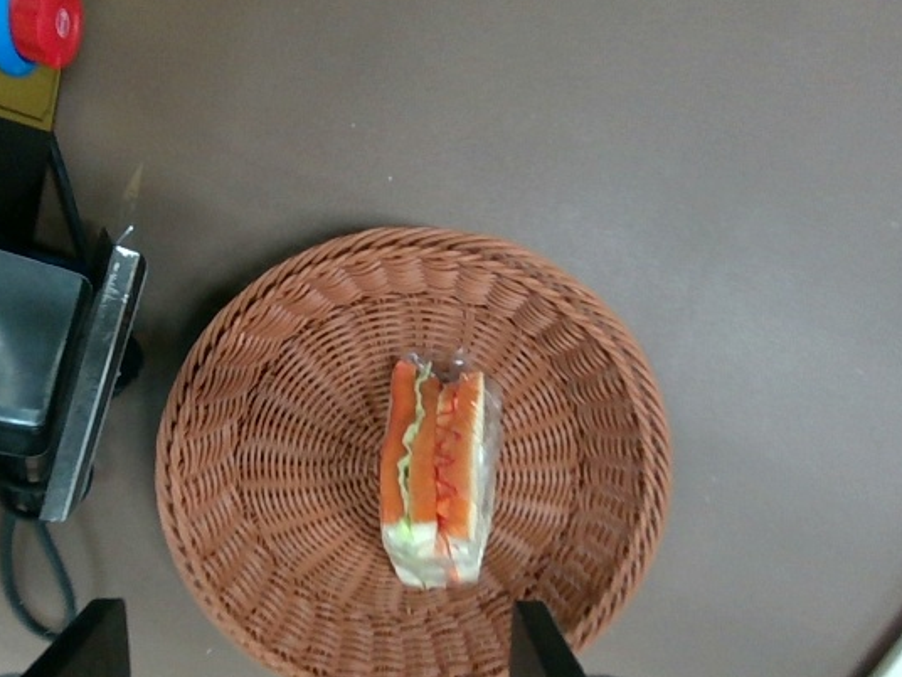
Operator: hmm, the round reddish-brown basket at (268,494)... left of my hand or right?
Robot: Left
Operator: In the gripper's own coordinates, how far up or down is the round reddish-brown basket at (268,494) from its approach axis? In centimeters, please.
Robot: Down: 4.9 centimeters
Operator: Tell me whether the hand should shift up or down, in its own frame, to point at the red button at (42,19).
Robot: Up
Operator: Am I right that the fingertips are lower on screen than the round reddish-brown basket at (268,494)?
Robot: Yes
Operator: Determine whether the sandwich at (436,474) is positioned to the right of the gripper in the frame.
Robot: Yes
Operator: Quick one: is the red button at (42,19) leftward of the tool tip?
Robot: Yes
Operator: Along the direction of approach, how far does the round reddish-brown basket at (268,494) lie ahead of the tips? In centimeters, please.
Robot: 25.0 centimeters
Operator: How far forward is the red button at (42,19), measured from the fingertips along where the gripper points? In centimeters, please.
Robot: 15.8 centimeters
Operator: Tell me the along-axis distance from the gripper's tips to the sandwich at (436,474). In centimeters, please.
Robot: 15.1 centimeters
